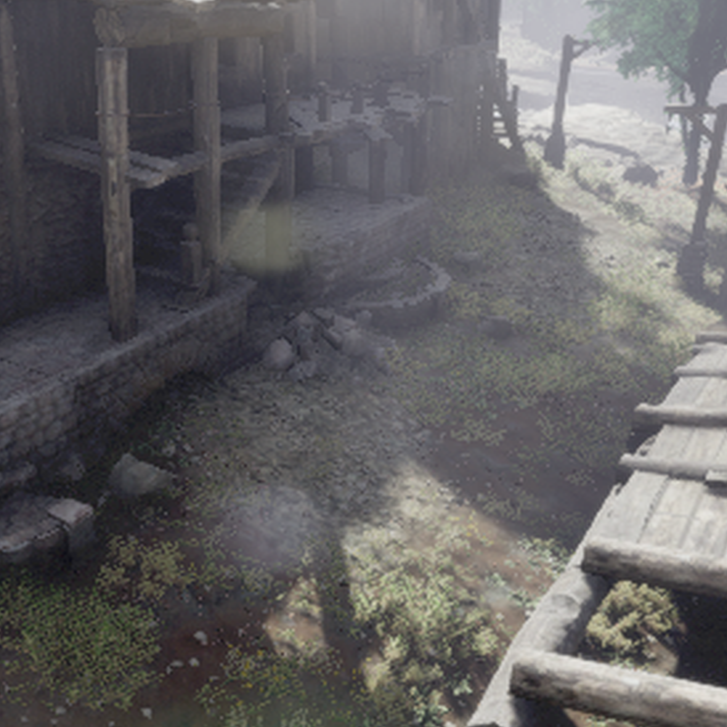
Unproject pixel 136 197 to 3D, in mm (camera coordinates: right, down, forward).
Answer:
(-4471, -3240, 16134)

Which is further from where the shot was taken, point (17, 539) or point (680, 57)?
point (680, 57)

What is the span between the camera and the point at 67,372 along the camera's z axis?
12.1m

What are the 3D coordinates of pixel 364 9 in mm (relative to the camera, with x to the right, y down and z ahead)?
(-79, -10030, 24166)

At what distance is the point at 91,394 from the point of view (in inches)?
487

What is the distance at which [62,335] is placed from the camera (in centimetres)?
1356

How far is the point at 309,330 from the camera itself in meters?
16.6

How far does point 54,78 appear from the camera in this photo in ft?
44.8

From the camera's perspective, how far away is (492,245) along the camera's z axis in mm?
23710

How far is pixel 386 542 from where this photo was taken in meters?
12.4

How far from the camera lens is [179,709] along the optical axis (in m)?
9.28

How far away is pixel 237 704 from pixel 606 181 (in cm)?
2716

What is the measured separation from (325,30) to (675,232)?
42.9 ft

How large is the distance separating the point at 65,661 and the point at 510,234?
18.6 metres

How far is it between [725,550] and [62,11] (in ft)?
40.6

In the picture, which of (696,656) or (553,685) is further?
(696,656)

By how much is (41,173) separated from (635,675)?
11.6 m

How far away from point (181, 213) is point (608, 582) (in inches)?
400

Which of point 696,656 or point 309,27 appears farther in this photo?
point 309,27

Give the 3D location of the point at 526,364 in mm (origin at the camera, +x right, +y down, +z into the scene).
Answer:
(3270, 19, 18083)

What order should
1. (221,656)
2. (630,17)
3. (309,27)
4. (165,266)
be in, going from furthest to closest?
(630,17), (309,27), (165,266), (221,656)

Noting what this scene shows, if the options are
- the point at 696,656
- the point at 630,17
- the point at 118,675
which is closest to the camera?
the point at 118,675

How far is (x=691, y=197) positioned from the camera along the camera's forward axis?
110 ft
